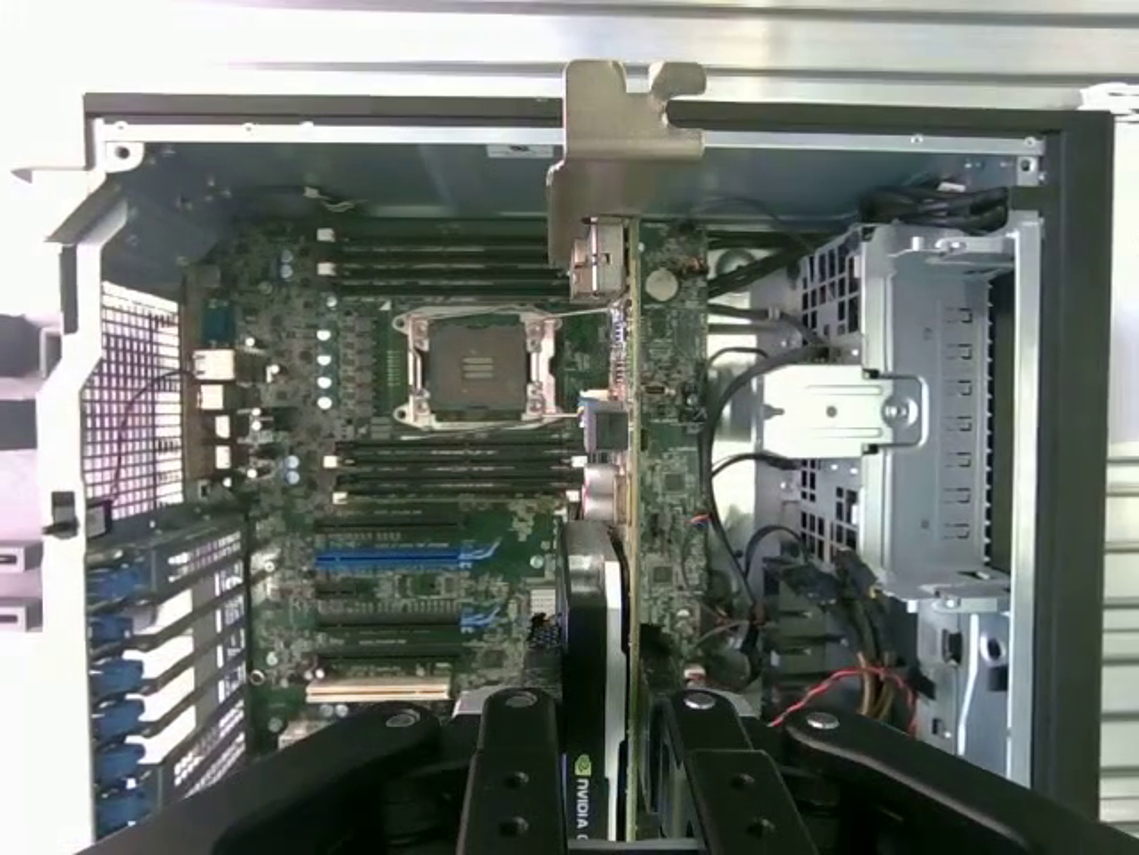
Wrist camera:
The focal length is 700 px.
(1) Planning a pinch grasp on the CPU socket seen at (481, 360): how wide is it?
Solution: 87 mm
